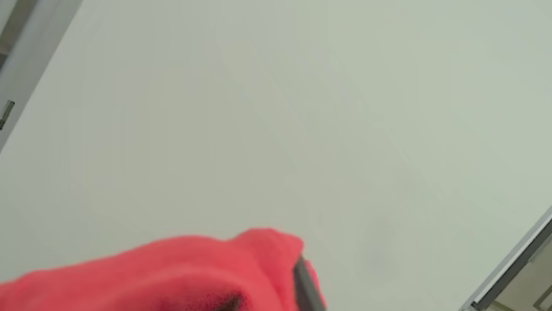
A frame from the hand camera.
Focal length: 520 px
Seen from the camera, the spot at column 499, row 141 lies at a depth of 35.6 in.
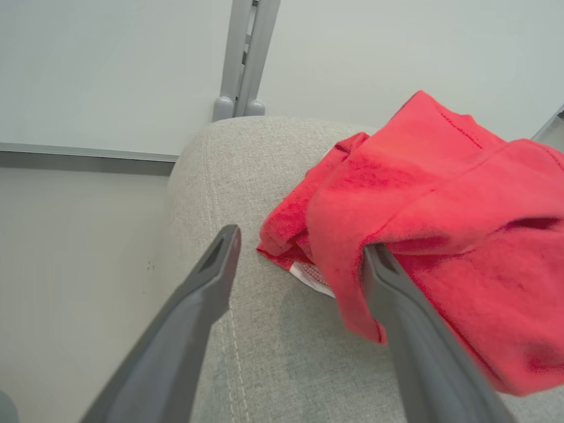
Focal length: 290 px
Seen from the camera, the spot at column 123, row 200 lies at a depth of 24.8 in.
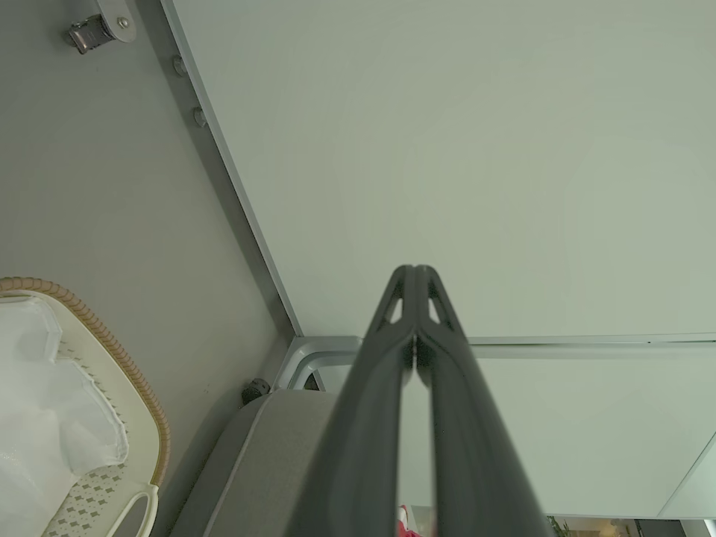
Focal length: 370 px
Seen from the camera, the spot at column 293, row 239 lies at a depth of 31.1 in.
